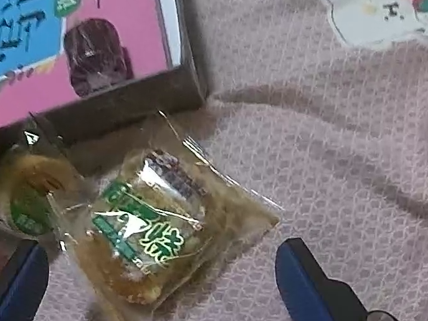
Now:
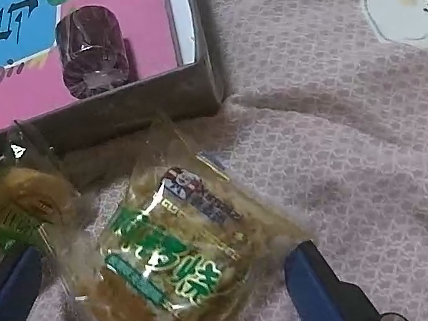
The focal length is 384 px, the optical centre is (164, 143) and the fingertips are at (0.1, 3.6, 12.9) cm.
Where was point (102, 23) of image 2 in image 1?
[103, 33]
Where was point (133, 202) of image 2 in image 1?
[122, 178]
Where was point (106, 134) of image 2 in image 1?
[107, 126]
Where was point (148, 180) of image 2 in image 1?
[137, 160]
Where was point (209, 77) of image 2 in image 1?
[193, 77]
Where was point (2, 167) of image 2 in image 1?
[15, 154]
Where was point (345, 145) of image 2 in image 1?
[309, 131]
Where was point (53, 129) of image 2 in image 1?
[60, 122]
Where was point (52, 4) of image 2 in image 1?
[58, 17]
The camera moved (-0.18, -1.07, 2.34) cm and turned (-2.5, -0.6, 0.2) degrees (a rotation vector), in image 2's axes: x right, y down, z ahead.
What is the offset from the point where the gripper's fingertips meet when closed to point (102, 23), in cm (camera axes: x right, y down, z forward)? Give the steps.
Same point in image 1: (103, 33)
Lens distortion: small
Corrected for the turn = (103, 33) rotated by (2.5, 0.6, -0.2) degrees = (106, 15)
Disparity in y = 15 - 23 = -8 px, too small to triangulate
Depth by eye ≈ 14.1 cm
Right of the camera ≈ -2.4 cm
Down from the camera ≈ -4.6 cm
From the fingertips = (right, down, depth) - fingertips = (-2.4, -4.6, 14.1) - (0.1, 3.6, 12.9) = (-2.5, -8.2, 1.2) cm
Between the fingers? no
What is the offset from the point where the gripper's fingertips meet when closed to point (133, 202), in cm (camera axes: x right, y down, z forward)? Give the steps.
Same point in image 1: (122, 178)
Lens distortion: small
Corrected for the turn = (122, 178) rotated by (2.5, 0.6, -0.2) degrees = (126, 161)
Disparity in y = 161 - 202 = -41 px
Pixels from centre = 161 - 143 = 18 px
Depth = (focal length · move down - pixels from centre · move ahead) / disparity = (384 · (-1.07) - 18 · 2.34) / (-41) = (-410.88 - 42.12) / (-41) = -453 / (-41) = 11.0 cm
Right of the camera = (x - centre x) · depth / focal length = (133 - 164) · 11.0 / 384 = -0.9 cm
Down from the camera = (y - centre y) · depth / focal length = (202 - 143) · 11.0 / 384 = 1.7 cm
From the fingertips = (right, down, depth) - fingertips = (-0.9, 1.7, 11.0) - (0.1, 3.6, 12.9) = (-1.0, -1.9, -1.9) cm
Between the fingers? no
